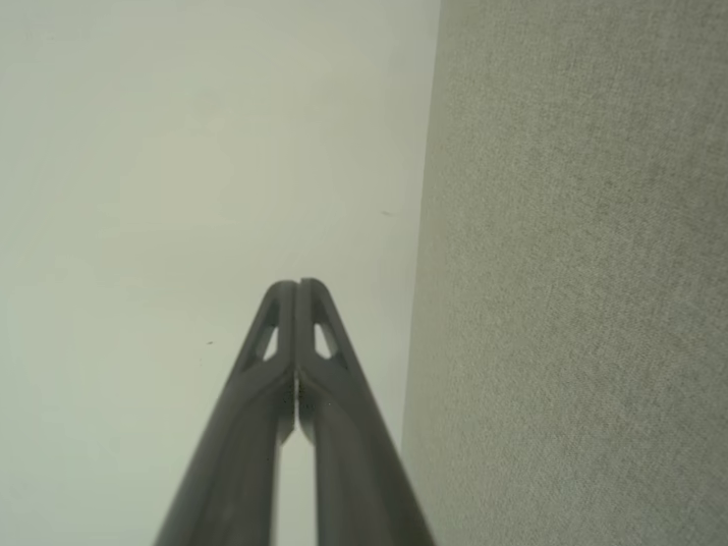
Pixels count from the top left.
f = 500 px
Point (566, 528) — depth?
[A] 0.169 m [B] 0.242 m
B
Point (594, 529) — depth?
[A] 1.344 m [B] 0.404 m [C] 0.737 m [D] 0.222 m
D
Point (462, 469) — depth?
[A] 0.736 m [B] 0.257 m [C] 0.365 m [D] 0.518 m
C
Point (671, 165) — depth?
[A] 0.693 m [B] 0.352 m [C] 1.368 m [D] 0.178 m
D
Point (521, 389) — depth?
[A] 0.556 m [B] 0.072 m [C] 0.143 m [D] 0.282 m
D
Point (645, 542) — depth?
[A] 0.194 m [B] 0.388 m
A
